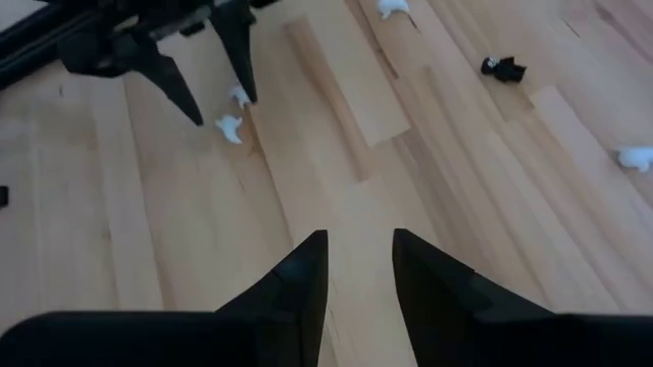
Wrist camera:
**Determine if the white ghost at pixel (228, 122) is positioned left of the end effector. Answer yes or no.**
Yes

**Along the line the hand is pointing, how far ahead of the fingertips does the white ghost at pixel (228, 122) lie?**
9.7 inches

